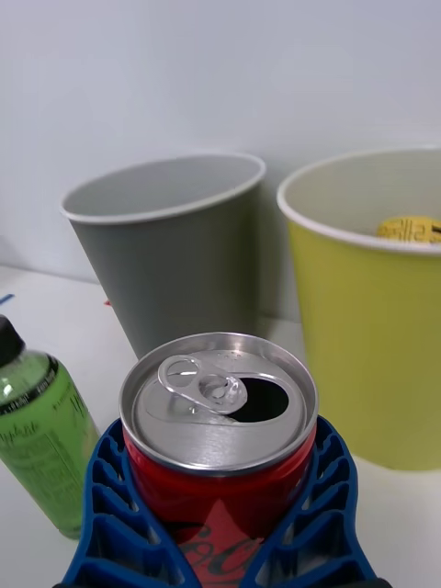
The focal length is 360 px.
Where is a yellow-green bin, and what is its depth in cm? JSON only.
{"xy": [372, 327], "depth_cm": 22.3}
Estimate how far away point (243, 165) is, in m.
0.401
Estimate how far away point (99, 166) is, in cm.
51.5
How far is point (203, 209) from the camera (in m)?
0.286
